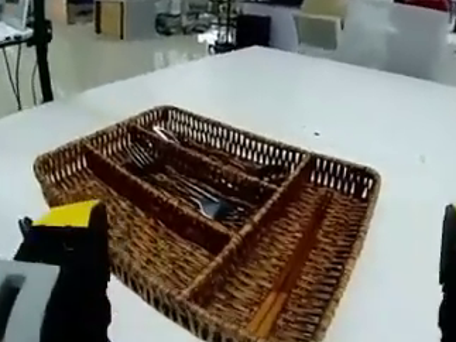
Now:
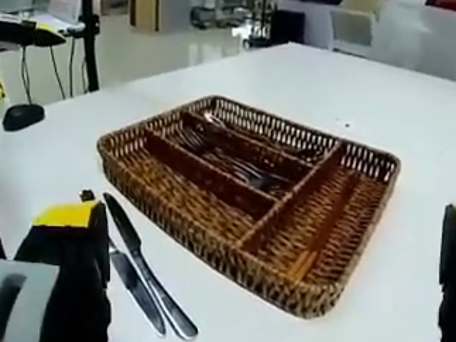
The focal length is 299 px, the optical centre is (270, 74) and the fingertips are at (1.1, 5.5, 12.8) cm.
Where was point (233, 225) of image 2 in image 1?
[185, 262]
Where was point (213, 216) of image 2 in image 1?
[162, 251]
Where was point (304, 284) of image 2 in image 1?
out of view
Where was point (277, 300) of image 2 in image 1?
out of view
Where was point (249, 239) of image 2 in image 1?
[200, 284]
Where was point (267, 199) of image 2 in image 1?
[222, 233]
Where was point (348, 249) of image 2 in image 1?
[324, 287]
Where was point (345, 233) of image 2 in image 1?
[319, 267]
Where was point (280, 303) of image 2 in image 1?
out of view
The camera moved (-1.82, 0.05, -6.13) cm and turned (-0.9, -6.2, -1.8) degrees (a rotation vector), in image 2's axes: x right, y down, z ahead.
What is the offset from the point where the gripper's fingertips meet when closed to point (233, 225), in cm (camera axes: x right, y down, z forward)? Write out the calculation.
In image 1: (185, 262)
Lens distortion: too large to triangulate
Depth: about 30.5 cm
Right of the camera: about -4.1 cm
Down from the camera: about 17.0 cm
From the fingertips = (right, down, depth) - fingertips = (-4.1, 17.0, 30.5) - (1.1, 5.5, 12.8) = (-5.2, 11.5, 17.7) cm
Would closing now pinch that exact spot? no
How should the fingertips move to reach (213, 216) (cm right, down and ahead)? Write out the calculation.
In image 1: (162, 251)
Lens distortion: too large to triangulate
Depth: about 31.4 cm
Right of the camera: about -6.5 cm
Down from the camera: about 16.5 cm
From the fingertips = (right, down, depth) - fingertips = (-6.5, 16.5, 31.4) - (1.1, 5.5, 12.8) = (-7.6, 11.0, 18.6) cm
Would closing now pinch that exact spot? no
